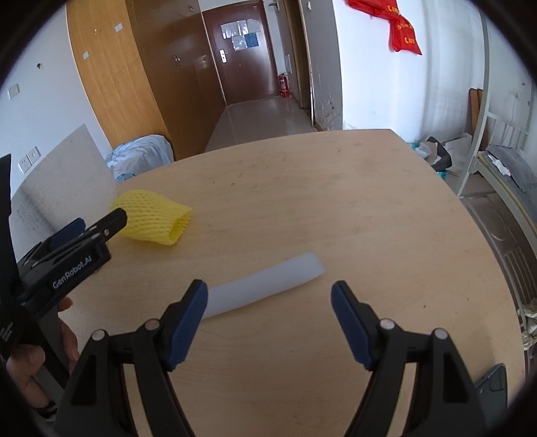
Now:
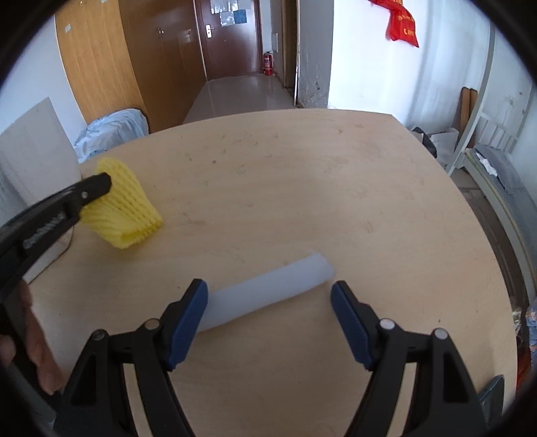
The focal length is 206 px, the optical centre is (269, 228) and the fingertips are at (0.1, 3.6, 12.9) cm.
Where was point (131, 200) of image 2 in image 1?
[159, 219]
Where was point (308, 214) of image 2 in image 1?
[309, 223]
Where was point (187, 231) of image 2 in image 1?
[210, 238]
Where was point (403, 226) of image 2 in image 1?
[394, 230]
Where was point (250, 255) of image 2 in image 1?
[259, 255]
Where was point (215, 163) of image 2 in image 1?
[234, 185]
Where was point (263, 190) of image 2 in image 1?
[273, 205]
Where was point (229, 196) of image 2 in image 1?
[245, 210]
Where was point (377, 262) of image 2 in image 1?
[369, 261]
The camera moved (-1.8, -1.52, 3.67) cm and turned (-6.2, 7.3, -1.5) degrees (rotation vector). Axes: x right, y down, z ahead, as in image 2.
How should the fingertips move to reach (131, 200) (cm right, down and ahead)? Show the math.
In image 1: (159, 219)
Lens distortion: too large to triangulate
Estimated depth ≈ 13.9 cm
Right of the camera ≈ -11.2 cm
Down from the camera ≈ -2.3 cm
From the fingertips = (right, down, depth) − fingertips = (-11.2, -2.3, 13.9) − (0.1, 3.6, 12.9) = (-11.3, -5.9, 1.0) cm
If I closed now, would that point be between the fingertips? no
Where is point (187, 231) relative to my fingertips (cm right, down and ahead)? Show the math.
In image 1: (210, 238)
Lens distortion: small
With the camera's turn undone = (210, 238) rotated by (6.2, -7.3, 1.5) degrees = (180, 214)
Shift in y = 214 − 231 = -17 px
Pixels from centre = 214 − 228 = -14 px
Depth = (focal length × move down − pixels from centre × move ahead) ÷ shift = (206 × (-1.52) − (-14) × 3.67) ÷ (-17) = (-313.12 − (-51.38)) ÷ (-17) = -261.74 ÷ (-17) = 15.4 cm
Right of the camera ≈ -6.5 cm
Down from the camera ≈ 0.2 cm
From the fingertips = (right, down, depth) − fingertips = (-6.5, 0.2, 15.4) − (0.1, 3.6, 12.9) = (-6.6, -3.4, 2.5) cm
If I closed now, would that point be between the fingertips? no
